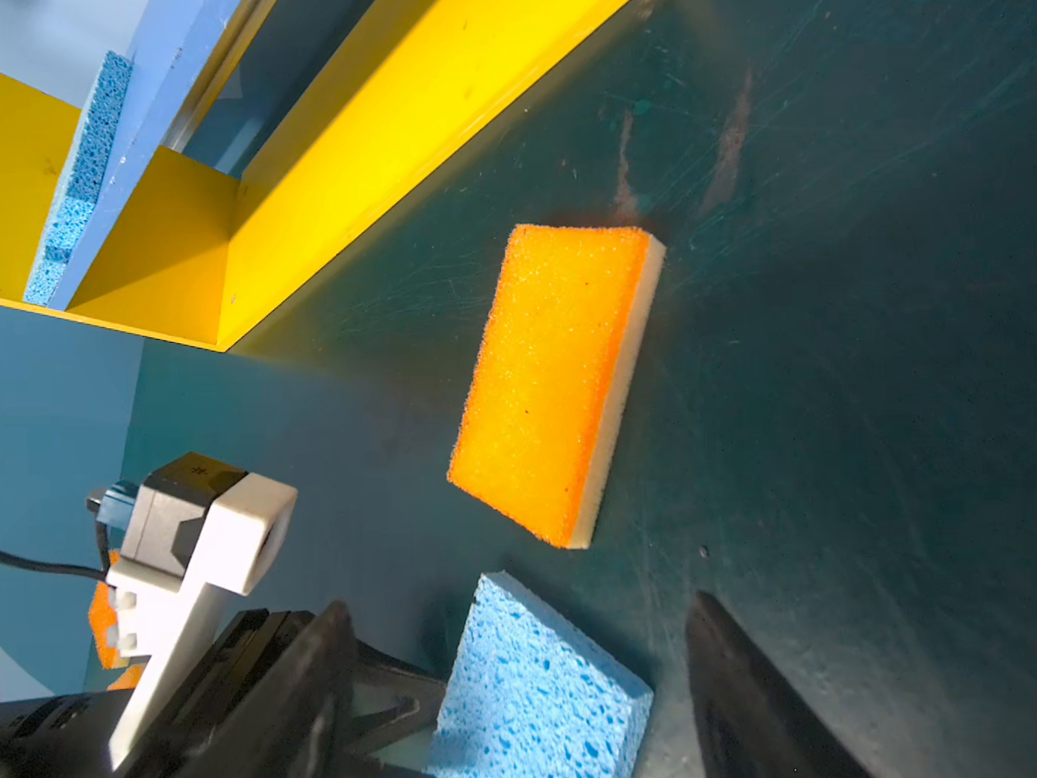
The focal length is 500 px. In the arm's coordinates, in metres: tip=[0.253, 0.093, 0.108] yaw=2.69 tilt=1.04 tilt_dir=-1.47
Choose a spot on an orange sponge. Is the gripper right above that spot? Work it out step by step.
Orange sponge: pixel (531, 455)
Spot straight below the gripper: (710, 586)
Error right in the image ≈ -0.059 m
Error up in the image ≈ 0.044 m
Image right, in the arm's axes = (cos(yaw), sin(yaw)) = (cos(2.69), sin(2.69)) = (-0.900, 0.436)
Image up, in the arm's axes = (-sin(yaw), cos(yaw)) = (-0.436, -0.900)
Move = error right × image right + error up × image up = -0.059 × (-0.900, 0.436) + 0.044 × (-0.436, -0.900) = (0.034, -0.065) m
New position = tip + move = (0.253, 0.093) + (0.034, -0.065) = (0.287, 0.028) m
Length of the move = √(0.034² + (-0.065)²) = 0.073 m
Lined up (within 0.02 m)? 0.073 ≥ 0.02, so no
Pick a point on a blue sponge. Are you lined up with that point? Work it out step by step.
Blue sponge: pixel (546, 707)
Spot straight below the gripper: (710, 586)
Error right in the image ≈ -0.061 m
Error up in the image ≈ -0.041 m
Image right, in the arm's axes = (cos(yaw), sin(yaw)) = (cos(2.69), sin(2.69)) = (-0.900, 0.436)
Image up, in the arm's axes = (-sin(yaw), cos(yaw)) = (-0.436, -0.900)
Move = error right × image right + error up × image up = -0.061 × (-0.900, 0.436) + (-0.041) × (-0.436, -0.900) = (0.073, 0.010) m
New position = tip + move = (0.253, 0.093) + (0.073, 0.010) = (0.326, 0.103) m
Length of the move = √(0.073² + 0.010²) = 0.074 m
Lined up (within 0.02 m)? 0.074 ≥ 0.02, so no
